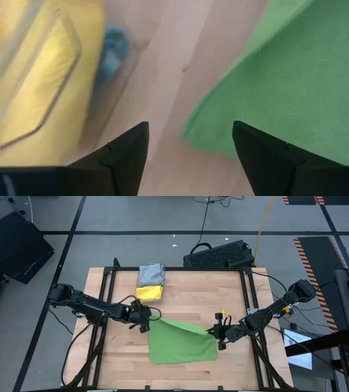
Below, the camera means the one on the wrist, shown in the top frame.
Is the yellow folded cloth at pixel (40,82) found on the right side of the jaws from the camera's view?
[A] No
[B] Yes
[A] No
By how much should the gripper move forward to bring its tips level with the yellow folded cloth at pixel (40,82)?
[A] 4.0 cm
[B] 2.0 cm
[B] 2.0 cm
